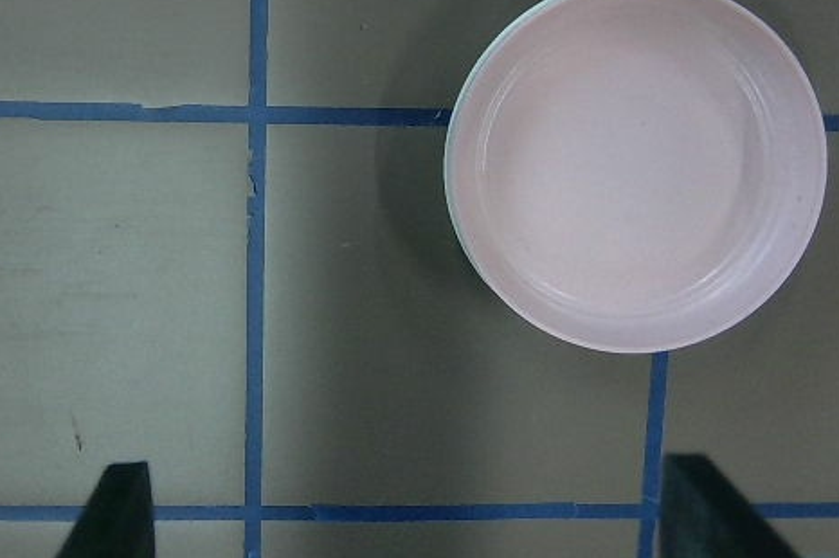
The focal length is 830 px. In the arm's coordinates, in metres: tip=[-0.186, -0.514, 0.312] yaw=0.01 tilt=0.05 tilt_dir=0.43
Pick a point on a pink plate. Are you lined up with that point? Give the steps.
Pink plate: at (638, 161)
Spot straight below the gripper: (338, 225)
Gap right in the image ≈ 0.170 m
Gap up in the image ≈ 0.034 m
Image right, in the arm's axes = (cos(yaw), sin(yaw)) = (cos(0.01), sin(0.01)) = (1.000, 0.010)
Image up, in the arm's axes = (-sin(yaw), cos(yaw)) = (-0.010, 1.000)
Move = gap right × image right + gap up × image up = 0.170 × (1.000, 0.010) + 0.034 × (-0.010, 1.000) = (0.170, 0.036) m
Target = tip + move = (-0.186, -0.514) + (0.170, 0.036) = (-0.016, -0.478) m
Length of the move = √(0.170² + 0.036²) = 0.174 m
Lined up (within 0.02 m)? 0.174 ≥ 0.02, so no
